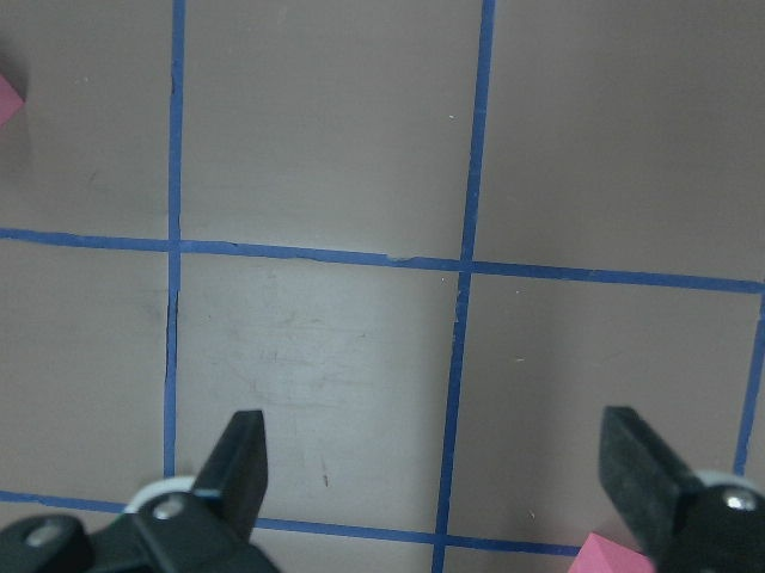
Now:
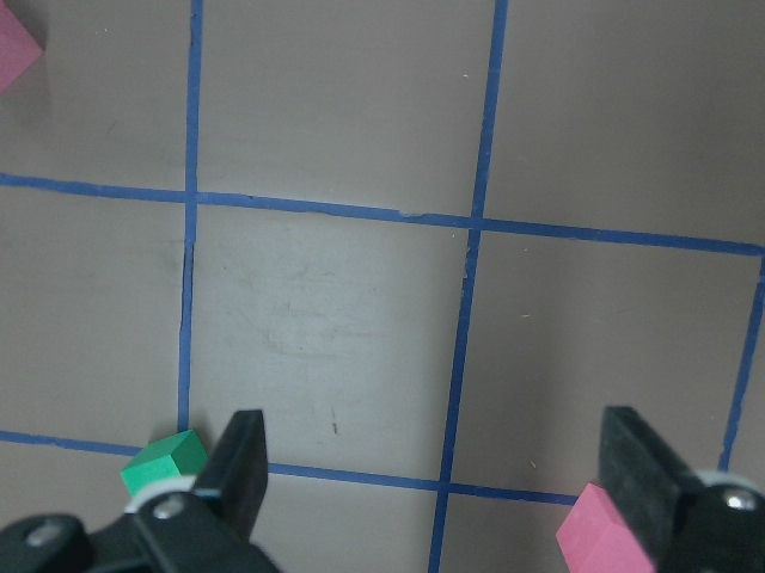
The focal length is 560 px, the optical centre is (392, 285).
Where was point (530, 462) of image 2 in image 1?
[529, 512]
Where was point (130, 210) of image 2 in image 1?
[113, 260]
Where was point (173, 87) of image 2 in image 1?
[155, 136]
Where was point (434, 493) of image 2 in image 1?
[430, 546]
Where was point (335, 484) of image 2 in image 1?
[327, 538]
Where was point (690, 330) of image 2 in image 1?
[690, 371]
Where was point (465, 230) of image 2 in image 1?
[455, 274]
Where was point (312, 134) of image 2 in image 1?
[296, 179]
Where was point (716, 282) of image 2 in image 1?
[716, 321]
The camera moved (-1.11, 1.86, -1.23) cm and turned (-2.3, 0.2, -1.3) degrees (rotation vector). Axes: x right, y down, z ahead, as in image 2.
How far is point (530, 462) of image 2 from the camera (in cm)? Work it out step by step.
In image 1: (529, 512)
Lens distortion: small
Corrected for the turn = (529, 512) rotated by (2.3, -0.2, 1.3) degrees = (520, 489)
Parallax in y = 489 − 462 = 27 px
Pixels from centre = 489 − 285 = 204 px
Depth = (focal length × move down − pixels from centre × move ahead) ÷ parallax = (560 × 1.86 − 204 × (-1.23)) ÷ 27 = (1041.6 − (-250.92)) ÷ 27 = 1292.52 ÷ 27 = 47.9 cm
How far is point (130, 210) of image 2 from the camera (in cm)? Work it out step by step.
In image 1: (113, 260)
Lens distortion: small
Corrected for the turn = (113, 260) rotated by (2.3, -0.2, 1.3) degrees = (111, 231)
Parallax in y = 231 − 210 = 21 px
Pixels from centre = 231 − 285 = -54 px
Depth = (focal length × move down − pixels from centre × move ahead) ÷ parallax = (560 × 1.86 − (-54) × (-1.23)) ÷ 21 = (1041.6 − 66.42) ÷ 21 = 975.18 ÷ 21 = 46.4 cm
